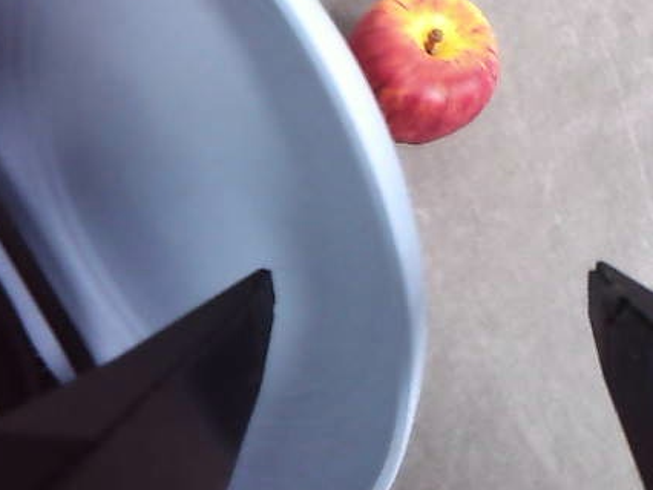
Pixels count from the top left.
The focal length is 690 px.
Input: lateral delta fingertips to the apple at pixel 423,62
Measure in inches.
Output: Left 0.2 inches
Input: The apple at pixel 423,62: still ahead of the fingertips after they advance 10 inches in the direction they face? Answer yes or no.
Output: No
